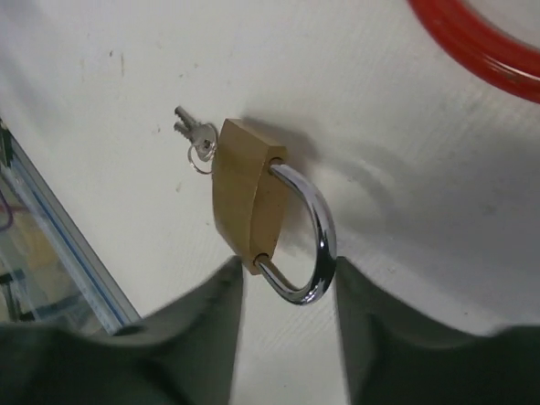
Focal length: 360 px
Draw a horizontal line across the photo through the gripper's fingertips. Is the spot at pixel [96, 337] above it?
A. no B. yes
A. no
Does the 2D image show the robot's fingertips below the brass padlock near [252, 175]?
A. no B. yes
B. yes
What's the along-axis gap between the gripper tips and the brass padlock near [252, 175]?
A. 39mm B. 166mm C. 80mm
A. 39mm
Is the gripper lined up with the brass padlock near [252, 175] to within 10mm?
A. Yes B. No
B. No
